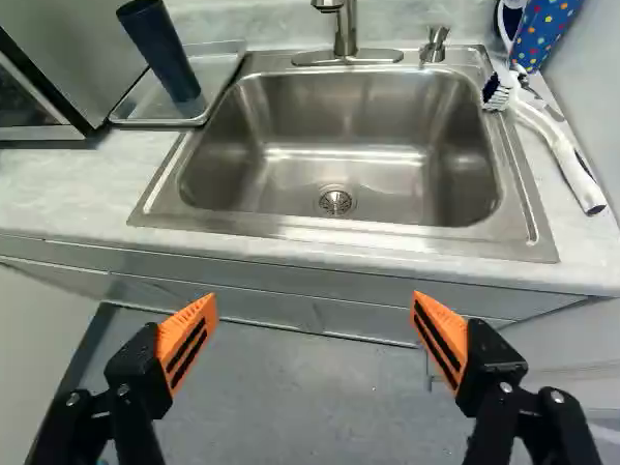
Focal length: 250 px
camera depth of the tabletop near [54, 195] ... 47 cm
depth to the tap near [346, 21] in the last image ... 51 cm
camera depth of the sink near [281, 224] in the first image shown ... 38 cm
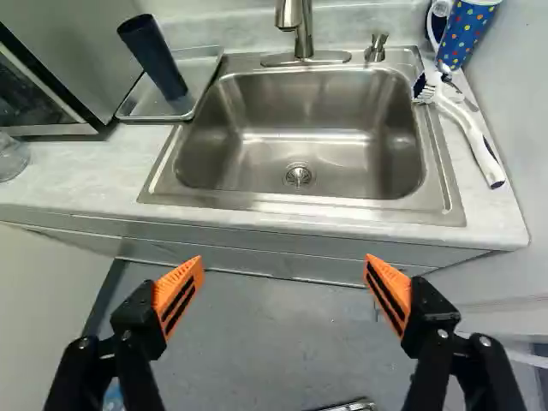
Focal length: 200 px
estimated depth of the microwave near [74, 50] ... 42 cm
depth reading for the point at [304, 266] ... 71 cm
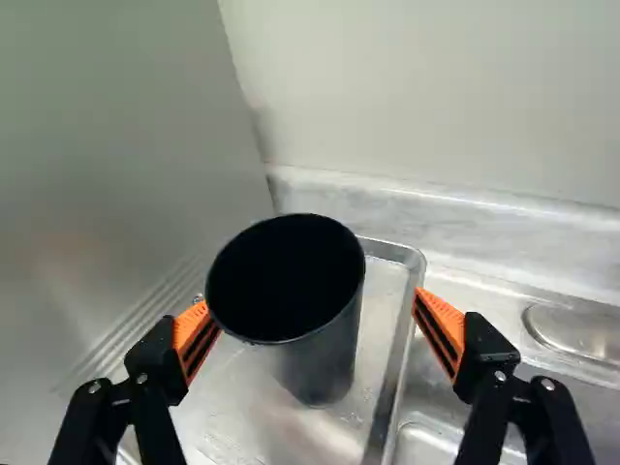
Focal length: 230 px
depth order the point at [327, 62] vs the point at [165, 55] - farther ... the point at [327, 62]
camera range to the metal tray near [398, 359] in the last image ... 23 cm
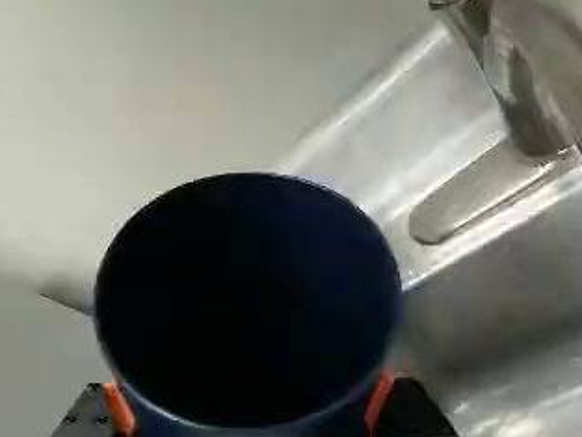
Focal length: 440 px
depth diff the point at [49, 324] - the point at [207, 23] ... 7 cm
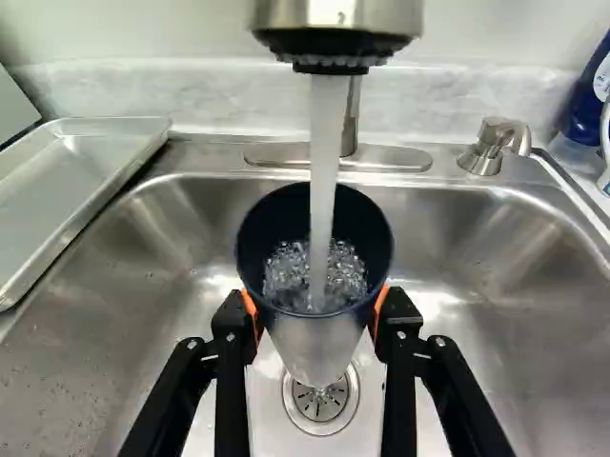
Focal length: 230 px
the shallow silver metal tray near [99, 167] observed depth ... 31 cm
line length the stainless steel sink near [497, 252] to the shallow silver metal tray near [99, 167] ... 57 cm
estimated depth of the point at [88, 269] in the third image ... 17 cm
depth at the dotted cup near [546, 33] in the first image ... 43 cm
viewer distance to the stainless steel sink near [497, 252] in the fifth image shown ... 31 cm
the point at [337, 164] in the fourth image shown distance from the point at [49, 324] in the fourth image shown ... 35 cm
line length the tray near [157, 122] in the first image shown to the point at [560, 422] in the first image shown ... 69 cm
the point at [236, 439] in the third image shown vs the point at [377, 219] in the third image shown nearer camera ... the point at [236, 439] in the third image shown
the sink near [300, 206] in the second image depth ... 39 cm
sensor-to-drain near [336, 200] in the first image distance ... 66 cm
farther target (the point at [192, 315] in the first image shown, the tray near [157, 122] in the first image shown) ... the tray near [157, 122] in the first image shown
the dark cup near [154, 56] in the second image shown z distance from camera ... 47 cm
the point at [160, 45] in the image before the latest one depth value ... 39 cm
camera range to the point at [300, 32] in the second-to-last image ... 41 cm
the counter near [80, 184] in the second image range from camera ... 48 cm
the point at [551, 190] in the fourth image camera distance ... 36 cm
